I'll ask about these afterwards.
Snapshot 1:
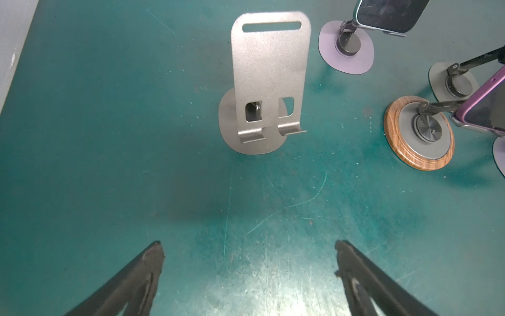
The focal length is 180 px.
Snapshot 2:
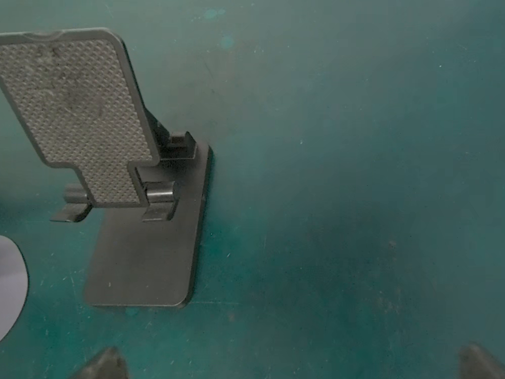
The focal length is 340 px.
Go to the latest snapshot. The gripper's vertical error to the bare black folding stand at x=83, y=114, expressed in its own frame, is 3.4 centimetres up.
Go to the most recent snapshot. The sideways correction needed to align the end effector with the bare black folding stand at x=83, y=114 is 10.1 centimetres left.
